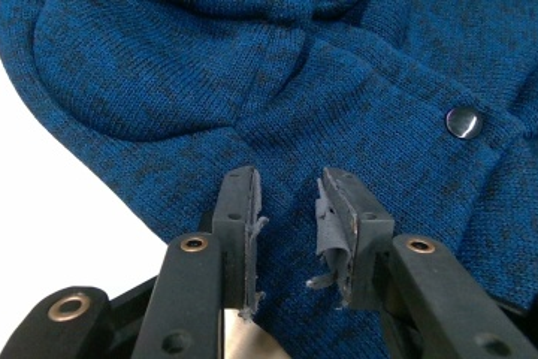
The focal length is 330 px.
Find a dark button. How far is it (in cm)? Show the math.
Location: (462, 121)
Opposite edges: (446, 122), (481, 122)
Size in pixels = 481 − 446 = 35 px
Physical size ≈ 1.1 cm
Depth = focal length × physical size / size in pixels = 330 × 1.1 / 35 = 10.4 cm
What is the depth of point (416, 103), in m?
0.106
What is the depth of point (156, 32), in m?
0.116
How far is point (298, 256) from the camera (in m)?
0.094
